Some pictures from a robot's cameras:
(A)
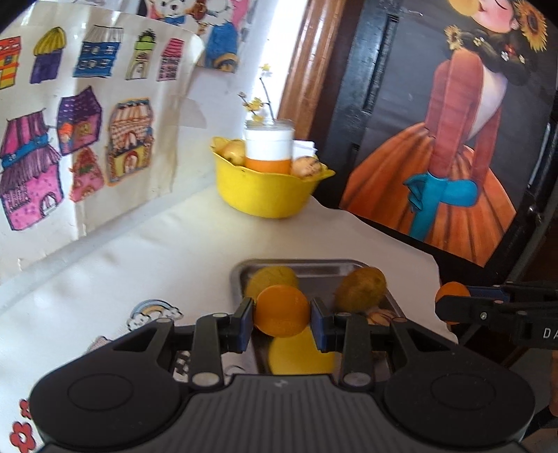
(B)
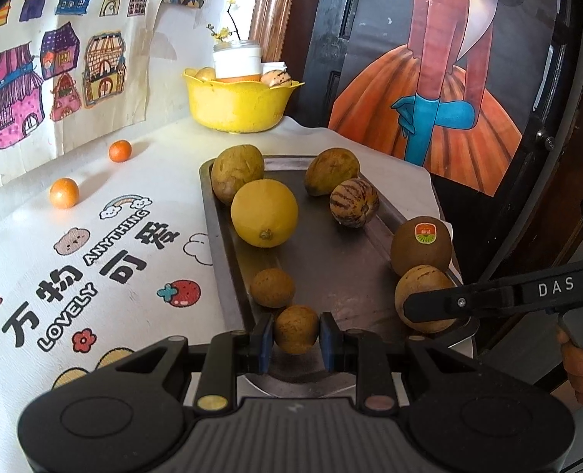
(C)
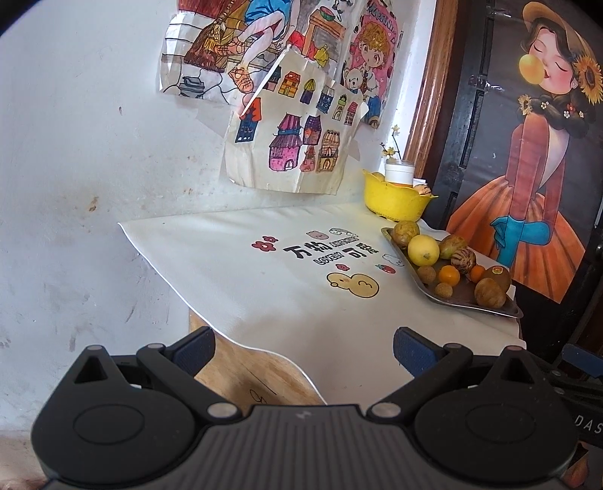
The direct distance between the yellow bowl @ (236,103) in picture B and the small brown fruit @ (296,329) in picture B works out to 38.1 cm.
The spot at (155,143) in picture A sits 31.2 cm from the camera.
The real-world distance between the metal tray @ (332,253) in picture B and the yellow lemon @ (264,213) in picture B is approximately 7.7 cm.
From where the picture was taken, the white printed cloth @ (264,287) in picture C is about 27.6 cm away.
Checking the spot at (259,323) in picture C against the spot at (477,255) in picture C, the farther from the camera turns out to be the spot at (477,255) in picture C.
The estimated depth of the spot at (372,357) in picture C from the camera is 21.4 cm.
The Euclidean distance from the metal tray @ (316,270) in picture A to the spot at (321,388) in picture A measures 29.6 cm.
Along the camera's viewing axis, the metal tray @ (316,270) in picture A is 35.0 cm out.
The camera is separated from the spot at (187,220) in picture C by 37.4 cm.
